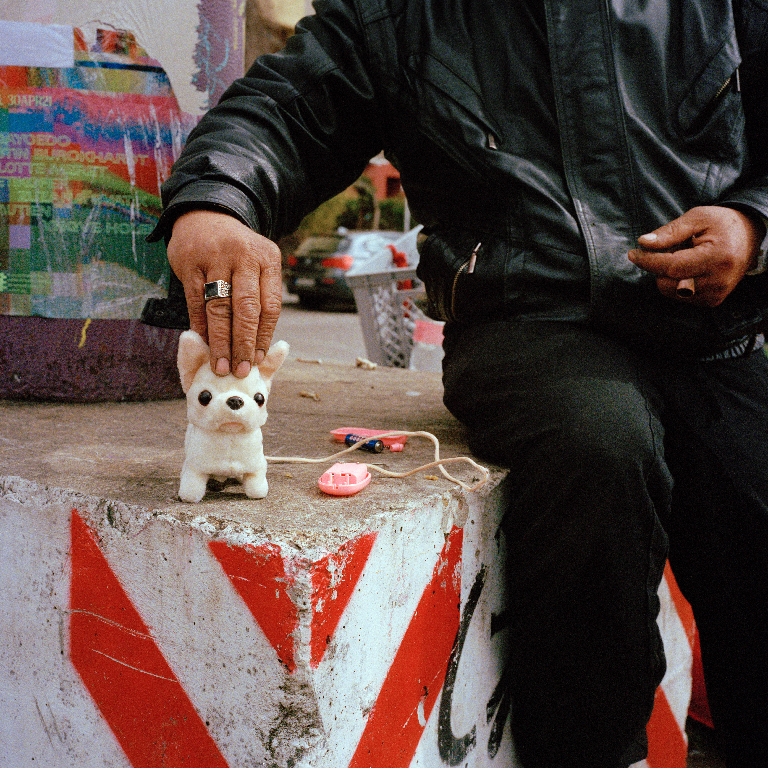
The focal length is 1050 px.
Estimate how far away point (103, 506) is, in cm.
107.6
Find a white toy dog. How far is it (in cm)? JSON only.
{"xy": [224, 420], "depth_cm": 104.0}
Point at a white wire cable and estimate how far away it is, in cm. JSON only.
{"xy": [401, 474], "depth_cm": 118.8}
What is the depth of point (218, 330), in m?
1.023
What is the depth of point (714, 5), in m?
1.287
